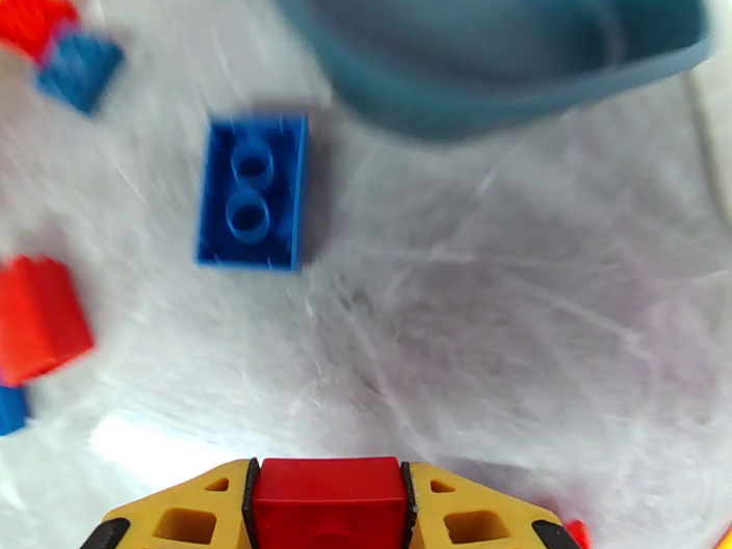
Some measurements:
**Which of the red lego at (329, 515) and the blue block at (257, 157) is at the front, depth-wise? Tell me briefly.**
The red lego, by the look of it.

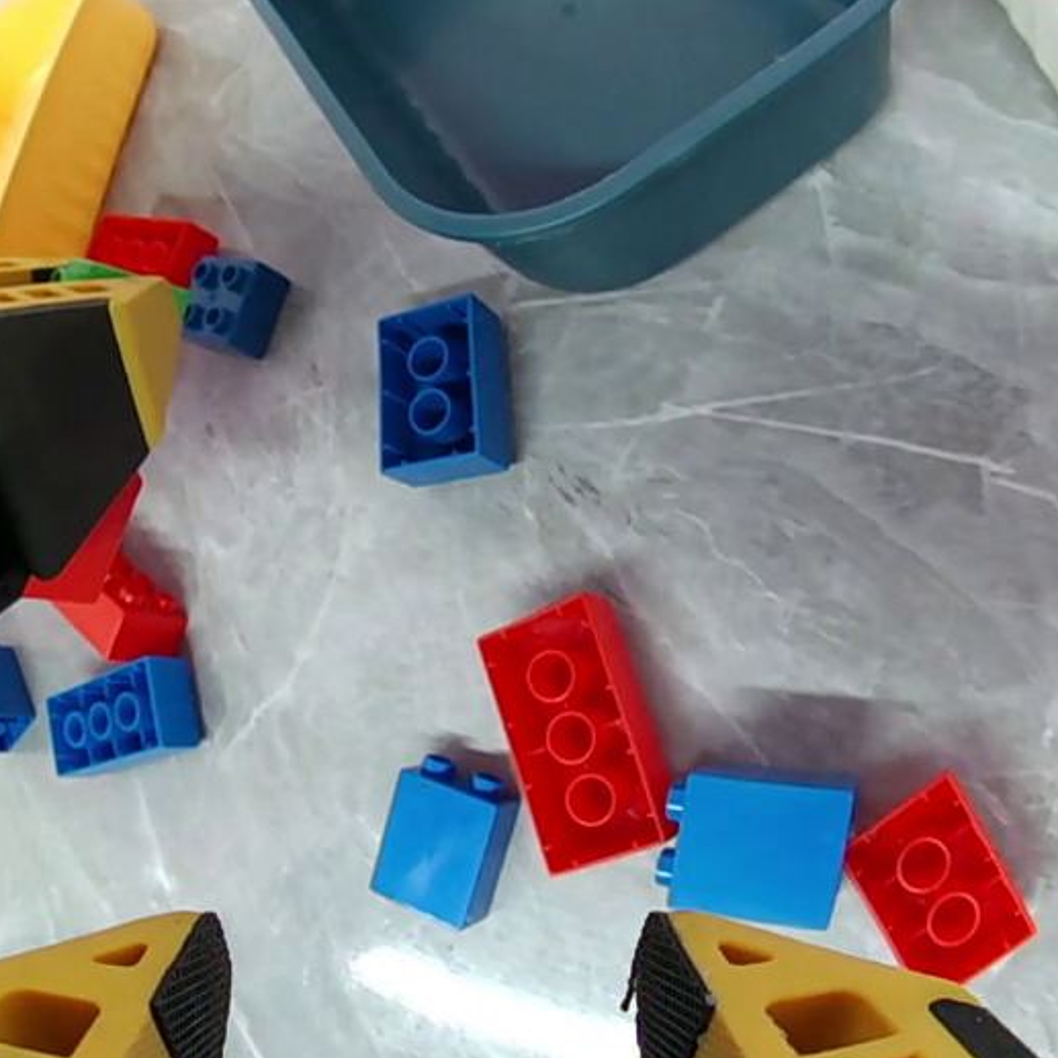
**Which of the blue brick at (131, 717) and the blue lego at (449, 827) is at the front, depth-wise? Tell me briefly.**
The blue lego, by the look of it.

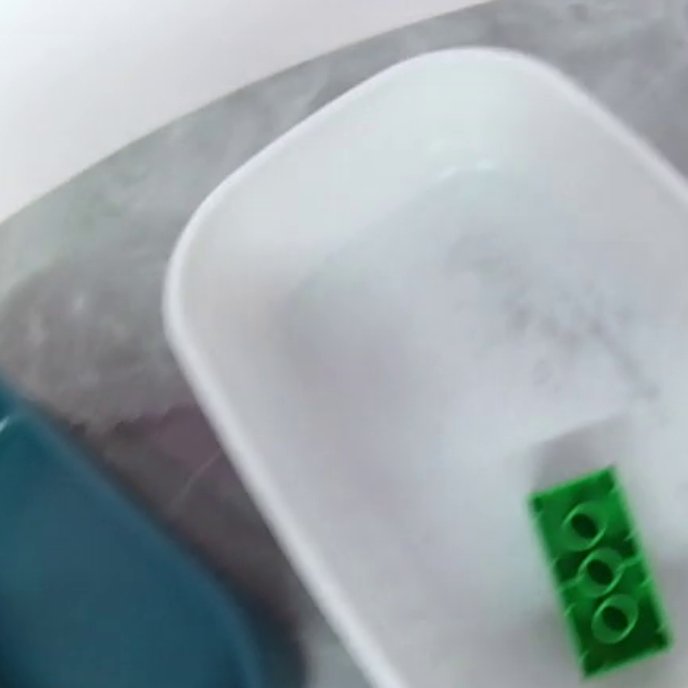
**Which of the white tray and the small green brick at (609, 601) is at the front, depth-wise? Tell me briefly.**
The small green brick, by the look of it.

